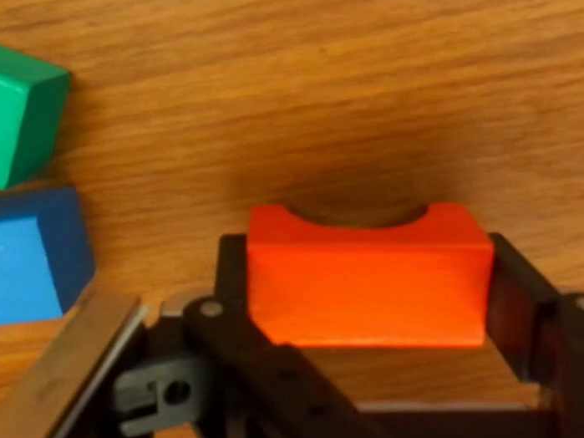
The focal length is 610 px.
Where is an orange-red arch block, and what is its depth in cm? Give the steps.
Pixel: (367, 297)
Edge pixels: (370, 228), (370, 347)
Size in the image = 347 − 228 = 119 px
Actual size ≈ 3.0 cm
Distance from the camera = focal length × actual size ÷ size in the image = 610 × 3.0 ÷ 119 = 15.4 cm
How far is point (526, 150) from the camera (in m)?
0.174
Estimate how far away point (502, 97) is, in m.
0.170
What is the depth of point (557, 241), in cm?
18.2
